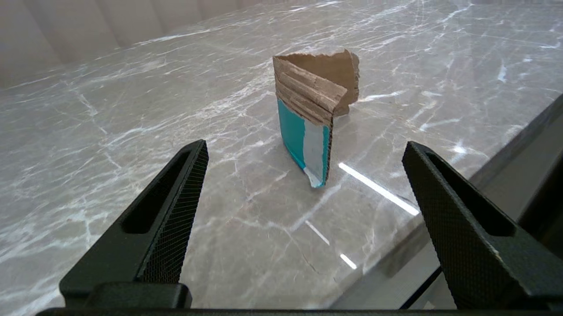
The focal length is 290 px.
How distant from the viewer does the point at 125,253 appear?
0.067 m

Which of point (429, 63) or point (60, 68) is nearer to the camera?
point (429, 63)

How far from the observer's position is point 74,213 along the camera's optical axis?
19.5cm

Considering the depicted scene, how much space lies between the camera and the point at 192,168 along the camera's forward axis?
0.103 meters

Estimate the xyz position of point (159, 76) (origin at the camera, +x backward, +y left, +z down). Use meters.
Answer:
(-0.360, 0.154, -0.108)

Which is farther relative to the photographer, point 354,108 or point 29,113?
point 29,113

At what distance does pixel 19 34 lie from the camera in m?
0.352

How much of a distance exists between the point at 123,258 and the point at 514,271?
88 mm

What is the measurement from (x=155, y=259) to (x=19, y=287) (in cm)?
14.8

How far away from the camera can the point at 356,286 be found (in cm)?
12.9

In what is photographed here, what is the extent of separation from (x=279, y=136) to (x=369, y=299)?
0.130 meters

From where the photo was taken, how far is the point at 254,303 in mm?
127

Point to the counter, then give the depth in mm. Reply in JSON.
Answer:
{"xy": [131, 110], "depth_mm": 306}

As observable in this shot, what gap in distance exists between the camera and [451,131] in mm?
192

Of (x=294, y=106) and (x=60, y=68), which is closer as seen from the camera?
(x=294, y=106)

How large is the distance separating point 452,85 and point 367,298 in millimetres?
191

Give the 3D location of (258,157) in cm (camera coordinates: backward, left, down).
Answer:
(-20.8, 1.7, -0.3)

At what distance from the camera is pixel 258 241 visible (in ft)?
0.499
